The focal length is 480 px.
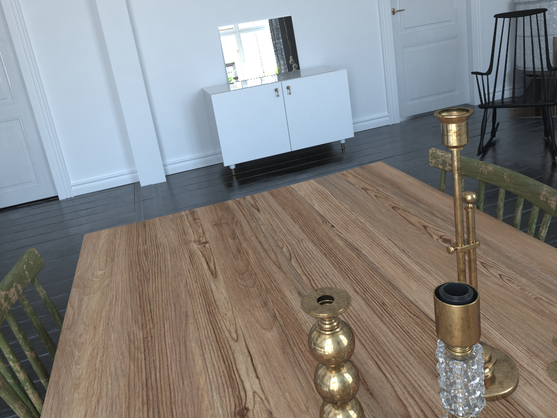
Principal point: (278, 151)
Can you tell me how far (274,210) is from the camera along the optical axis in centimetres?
144

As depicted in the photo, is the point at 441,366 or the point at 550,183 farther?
the point at 550,183

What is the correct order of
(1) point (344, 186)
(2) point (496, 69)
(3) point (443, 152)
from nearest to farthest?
1. (3) point (443, 152)
2. (1) point (344, 186)
3. (2) point (496, 69)

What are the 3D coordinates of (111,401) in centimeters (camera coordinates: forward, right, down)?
(77, -27, 40)

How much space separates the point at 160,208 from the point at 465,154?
95.0 inches

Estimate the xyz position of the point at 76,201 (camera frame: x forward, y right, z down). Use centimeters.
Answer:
(411, -173, 43)

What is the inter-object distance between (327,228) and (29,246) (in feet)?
9.17

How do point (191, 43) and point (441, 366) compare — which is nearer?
point (441, 366)

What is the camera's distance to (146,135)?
13.6 feet

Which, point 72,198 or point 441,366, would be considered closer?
point 441,366

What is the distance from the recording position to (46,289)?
268 centimetres

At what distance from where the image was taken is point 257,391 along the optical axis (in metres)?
0.75

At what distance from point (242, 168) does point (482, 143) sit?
6.57ft

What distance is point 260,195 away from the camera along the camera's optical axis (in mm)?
1582

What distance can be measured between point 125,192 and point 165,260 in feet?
10.2

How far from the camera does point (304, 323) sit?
2.95 ft

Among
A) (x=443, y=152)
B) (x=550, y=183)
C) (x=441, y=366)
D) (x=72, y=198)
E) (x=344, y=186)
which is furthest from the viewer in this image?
(x=72, y=198)

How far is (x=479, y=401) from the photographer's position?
431 millimetres

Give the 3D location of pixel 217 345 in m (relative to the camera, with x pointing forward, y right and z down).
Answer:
(0.87, -0.11, 0.35)

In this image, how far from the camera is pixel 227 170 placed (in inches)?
170

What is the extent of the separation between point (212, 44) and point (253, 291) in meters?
3.58

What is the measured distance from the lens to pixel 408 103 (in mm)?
5109

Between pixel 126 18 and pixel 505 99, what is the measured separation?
4.04 metres
